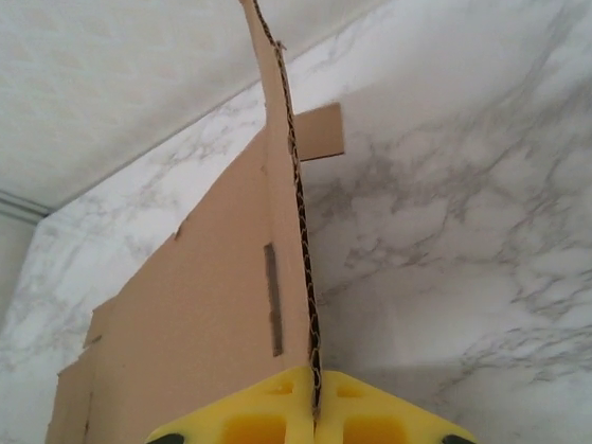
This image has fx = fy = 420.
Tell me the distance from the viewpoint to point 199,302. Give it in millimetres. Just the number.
305
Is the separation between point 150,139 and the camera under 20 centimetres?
no
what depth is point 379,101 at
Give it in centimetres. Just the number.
27.9
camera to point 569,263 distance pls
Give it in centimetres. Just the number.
16.8
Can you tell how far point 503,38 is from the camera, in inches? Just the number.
9.1
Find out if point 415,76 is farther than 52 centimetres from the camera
no
